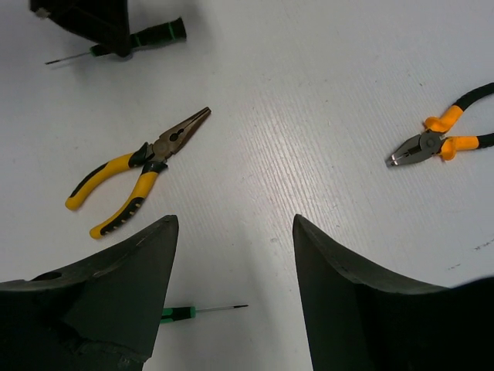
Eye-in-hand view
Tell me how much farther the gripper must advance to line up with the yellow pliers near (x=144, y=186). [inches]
About 4.0 in
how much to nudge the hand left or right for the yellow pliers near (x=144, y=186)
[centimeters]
9.2 cm to the left
